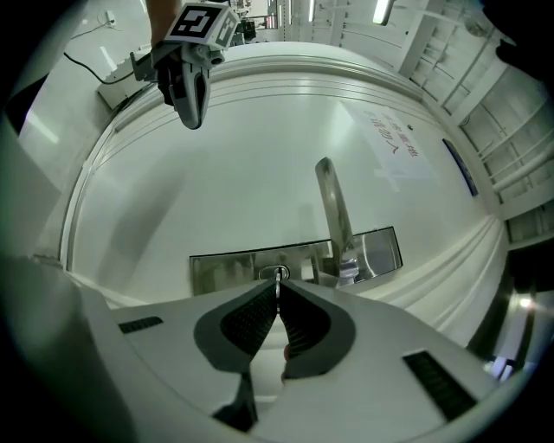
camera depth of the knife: No knife visible
farther from camera (pixel (249, 270) vs pixel (248, 99)): Pixel (248, 99)
